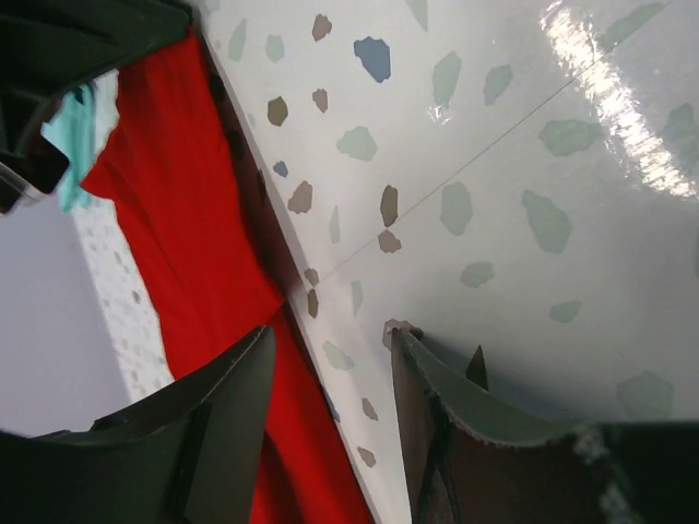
[request] what is distance of the spot at (357, 171) to the camera
[reply] 15.3 cm
[request] Which has the larger distance to the camera, the spot at (448, 356) or the spot at (107, 86)?
[reply] The spot at (107, 86)
[request] In terms of distance to the camera, which is greater: the spot at (344, 191) or the spot at (23, 119)?
[reply] The spot at (23, 119)
[request] Camera distance of the spot at (79, 43)?
[reply] 20.6 cm
[request] How far from the camera would you say the spot at (261, 361) is?
[reply] 12.4 cm
